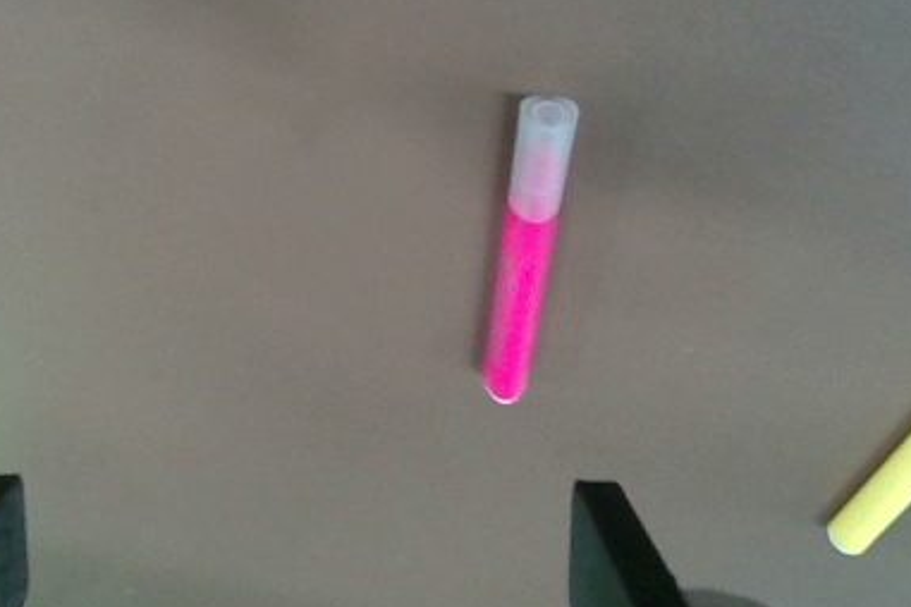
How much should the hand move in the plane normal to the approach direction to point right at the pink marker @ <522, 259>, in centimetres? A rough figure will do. 6 to the right, 3 up
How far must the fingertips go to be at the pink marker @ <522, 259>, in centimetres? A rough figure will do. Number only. 14
